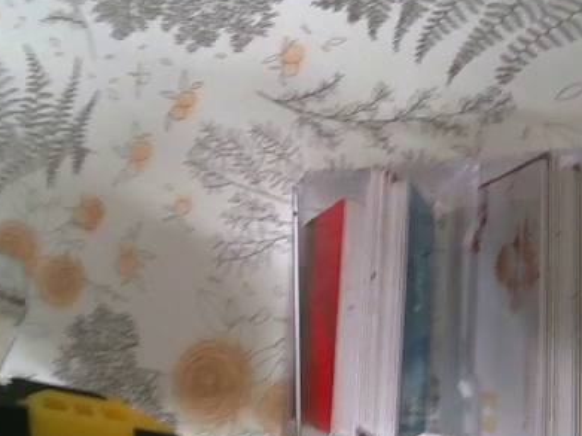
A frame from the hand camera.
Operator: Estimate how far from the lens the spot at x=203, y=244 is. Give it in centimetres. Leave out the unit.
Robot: 29.0
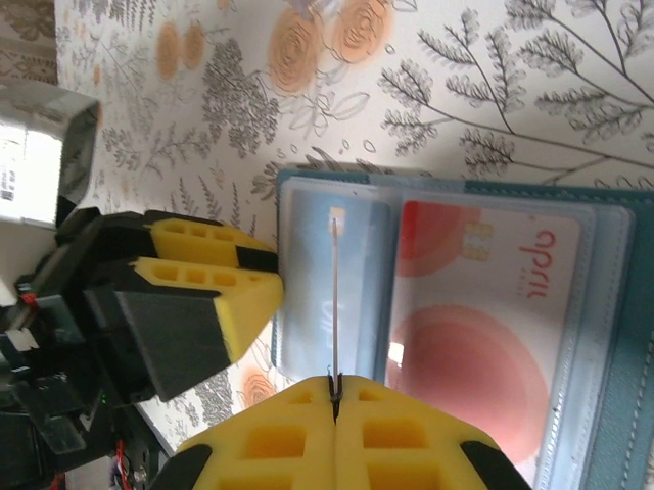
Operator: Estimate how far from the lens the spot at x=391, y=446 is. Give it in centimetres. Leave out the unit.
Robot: 7.1
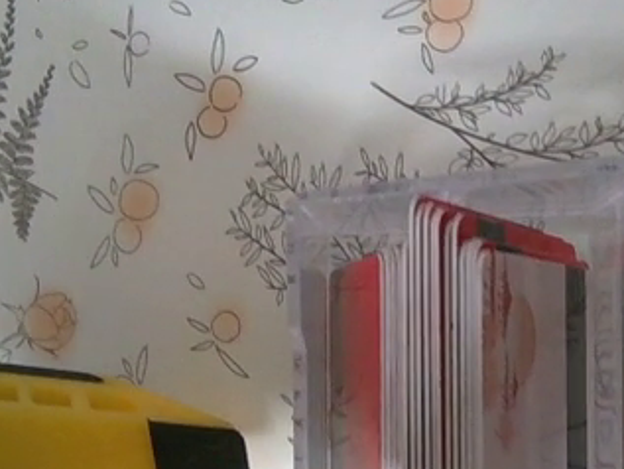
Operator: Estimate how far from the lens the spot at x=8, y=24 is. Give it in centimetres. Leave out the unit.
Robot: 24.0
